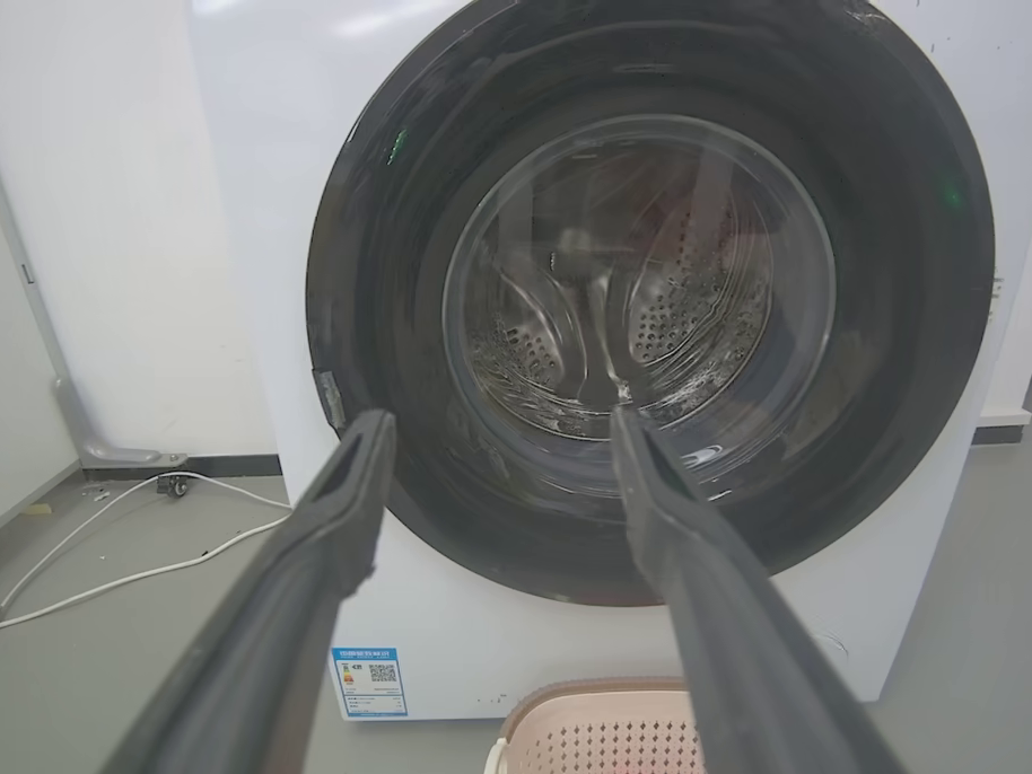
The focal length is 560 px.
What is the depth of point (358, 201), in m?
0.376
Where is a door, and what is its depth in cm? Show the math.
Pixel: (902, 283)
Opposite edges: (306, 303), (989, 303)
Size in pixels = 989 - 306 = 683 px
True size ~ 48.5 cm
Depth = focal length * true size / size in pixels = 560 * 48.5 / 683 = 39.8 cm
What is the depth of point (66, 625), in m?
0.826
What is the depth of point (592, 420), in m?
0.520
